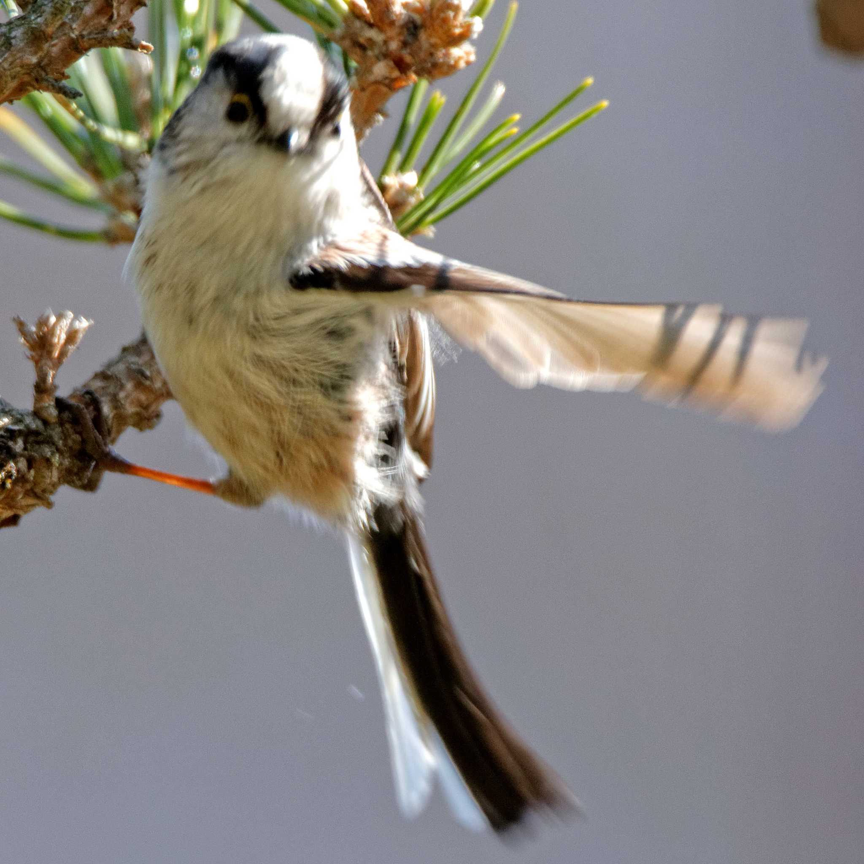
(1) Depth of the small bird at pixel x=361, y=374 from the viewer (cm)? Format: JSON
Solution: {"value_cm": 25.9}
